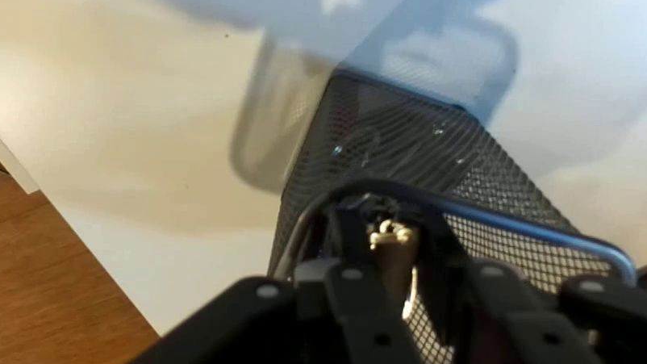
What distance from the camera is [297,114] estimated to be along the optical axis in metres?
0.259

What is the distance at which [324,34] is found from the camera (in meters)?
0.239

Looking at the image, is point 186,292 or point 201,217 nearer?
point 201,217

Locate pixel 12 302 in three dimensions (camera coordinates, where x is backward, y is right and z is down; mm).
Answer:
(-1385, -754, 292)

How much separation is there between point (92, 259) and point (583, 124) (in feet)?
4.106

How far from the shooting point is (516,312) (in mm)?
110

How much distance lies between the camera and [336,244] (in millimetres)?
151

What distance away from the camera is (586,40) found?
0.813 ft

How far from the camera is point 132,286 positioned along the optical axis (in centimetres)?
31.4

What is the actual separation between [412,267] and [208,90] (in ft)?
0.413

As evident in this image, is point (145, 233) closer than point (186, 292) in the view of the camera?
Yes

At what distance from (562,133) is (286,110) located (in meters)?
0.123

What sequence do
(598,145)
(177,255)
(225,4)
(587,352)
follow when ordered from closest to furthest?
1. (587,352)
2. (225,4)
3. (598,145)
4. (177,255)

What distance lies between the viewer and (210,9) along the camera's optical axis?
0.761 ft

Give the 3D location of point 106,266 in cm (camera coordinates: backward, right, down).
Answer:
(-30.5, -11.5, 4.5)

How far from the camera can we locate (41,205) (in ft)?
4.038

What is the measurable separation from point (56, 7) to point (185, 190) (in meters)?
0.098

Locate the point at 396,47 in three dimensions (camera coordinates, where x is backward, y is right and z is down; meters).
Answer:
(-0.244, 0.029, -0.055)

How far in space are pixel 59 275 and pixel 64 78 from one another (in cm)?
124.1

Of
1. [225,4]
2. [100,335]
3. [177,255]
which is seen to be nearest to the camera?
[225,4]

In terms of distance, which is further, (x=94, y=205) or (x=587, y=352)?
(x=94, y=205)

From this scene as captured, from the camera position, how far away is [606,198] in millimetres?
293

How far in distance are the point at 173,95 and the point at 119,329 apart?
4.427 ft
